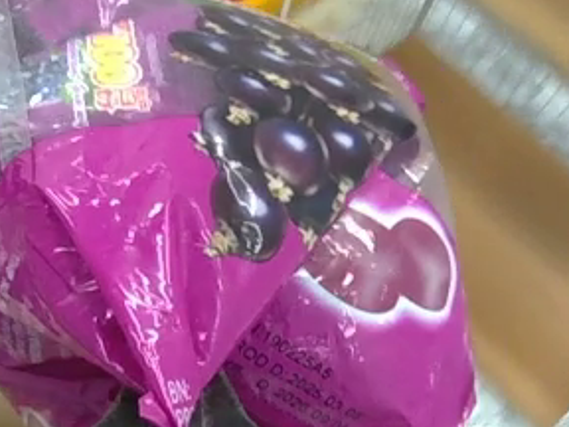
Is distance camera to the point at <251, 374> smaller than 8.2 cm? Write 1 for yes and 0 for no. 0
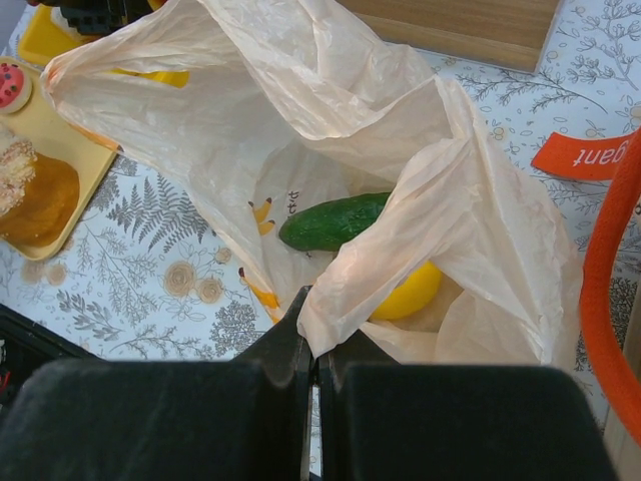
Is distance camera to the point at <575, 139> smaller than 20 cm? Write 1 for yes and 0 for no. 0
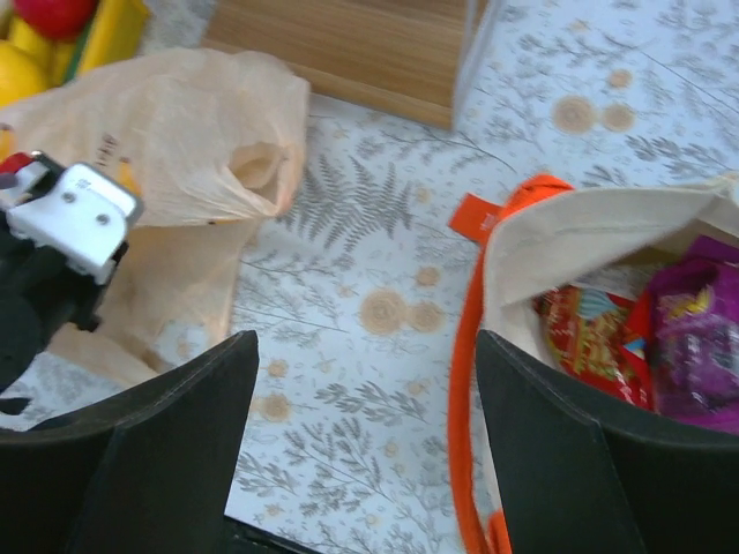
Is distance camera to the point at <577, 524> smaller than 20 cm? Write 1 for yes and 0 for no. 1
